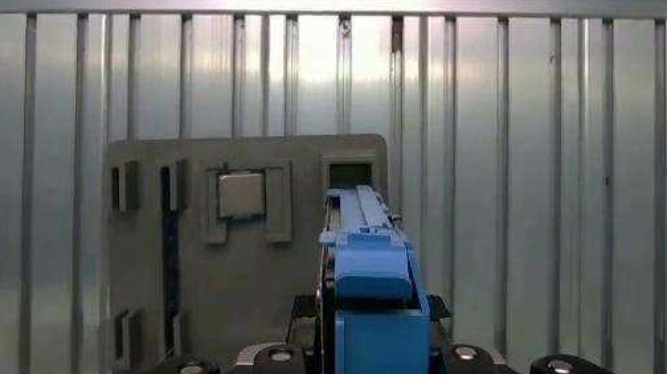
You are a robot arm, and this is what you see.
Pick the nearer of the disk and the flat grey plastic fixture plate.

the disk

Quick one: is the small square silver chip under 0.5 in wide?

no

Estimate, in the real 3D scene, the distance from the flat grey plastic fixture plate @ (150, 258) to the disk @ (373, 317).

about 12.1 in

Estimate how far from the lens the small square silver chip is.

about 14.9 in

